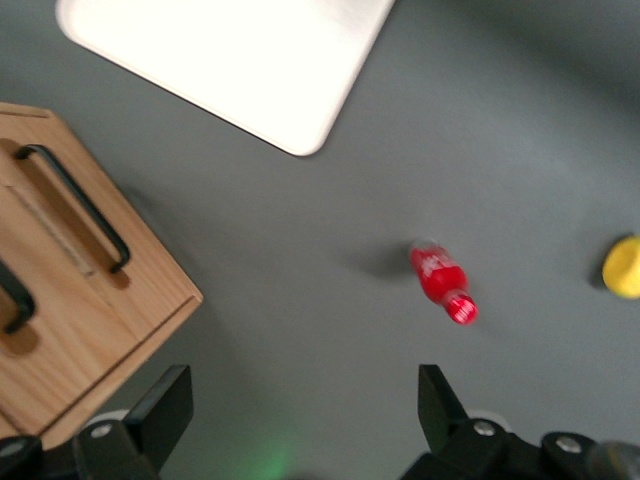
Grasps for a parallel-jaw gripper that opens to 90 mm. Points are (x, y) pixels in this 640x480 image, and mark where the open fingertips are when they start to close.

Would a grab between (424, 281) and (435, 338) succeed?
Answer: No

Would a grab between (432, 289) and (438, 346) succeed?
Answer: No

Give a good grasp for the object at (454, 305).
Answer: [[446, 272], [463, 329]]

